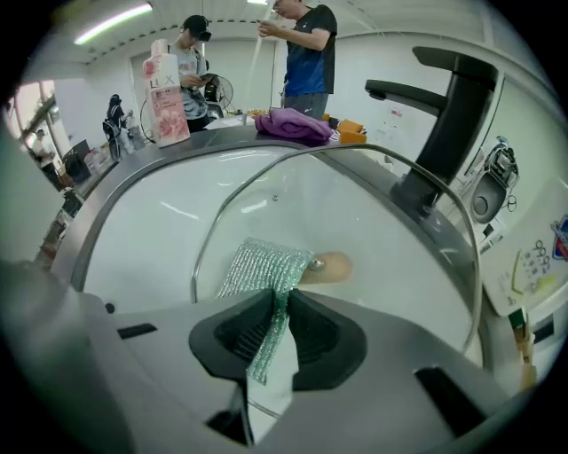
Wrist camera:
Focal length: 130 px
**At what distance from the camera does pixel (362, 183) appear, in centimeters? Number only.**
14.3

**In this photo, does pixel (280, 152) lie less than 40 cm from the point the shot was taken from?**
Yes.

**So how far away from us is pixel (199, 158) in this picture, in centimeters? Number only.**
17.3

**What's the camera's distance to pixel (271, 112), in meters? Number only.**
0.209

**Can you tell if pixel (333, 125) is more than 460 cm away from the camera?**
No.

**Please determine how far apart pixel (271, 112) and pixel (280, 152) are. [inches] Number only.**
3.6

